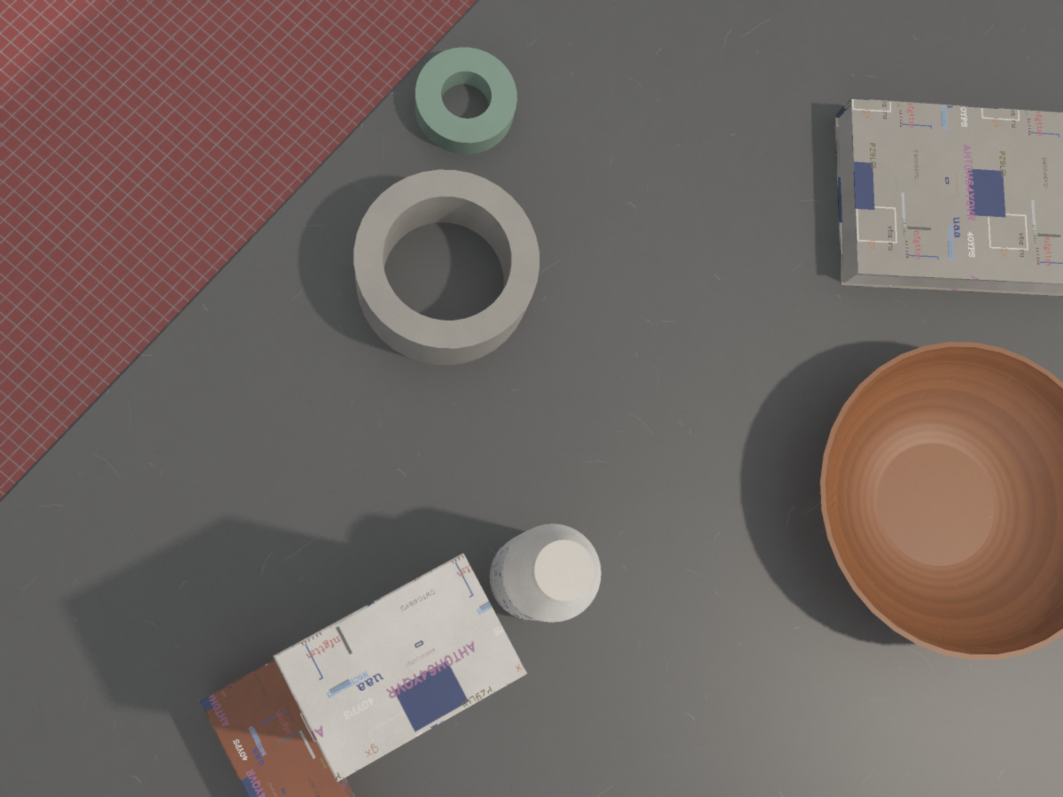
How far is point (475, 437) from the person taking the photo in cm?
71.3

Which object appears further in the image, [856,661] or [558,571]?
[856,661]

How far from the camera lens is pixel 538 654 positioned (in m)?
0.69

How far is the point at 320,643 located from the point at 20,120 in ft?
4.34

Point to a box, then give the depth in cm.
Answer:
(399, 666), 51.8 cm

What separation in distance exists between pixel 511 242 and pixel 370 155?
0.12 m

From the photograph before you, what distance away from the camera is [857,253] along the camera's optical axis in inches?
28.96

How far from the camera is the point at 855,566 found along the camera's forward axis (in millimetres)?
703

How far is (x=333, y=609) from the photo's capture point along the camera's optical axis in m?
0.68

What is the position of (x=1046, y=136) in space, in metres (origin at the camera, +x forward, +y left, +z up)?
(0.766, -0.341, 0.173)

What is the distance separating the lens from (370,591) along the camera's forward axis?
68.9 cm

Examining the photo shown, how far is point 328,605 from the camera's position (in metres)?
0.68

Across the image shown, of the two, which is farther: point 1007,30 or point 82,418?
point 1007,30

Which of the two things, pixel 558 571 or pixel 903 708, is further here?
pixel 903 708

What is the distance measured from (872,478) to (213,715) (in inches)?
16.61

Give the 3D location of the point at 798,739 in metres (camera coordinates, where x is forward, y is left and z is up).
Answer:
(0.705, -0.163, -0.208)

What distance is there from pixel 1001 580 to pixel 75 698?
1.842 ft

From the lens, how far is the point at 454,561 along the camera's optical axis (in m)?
0.53
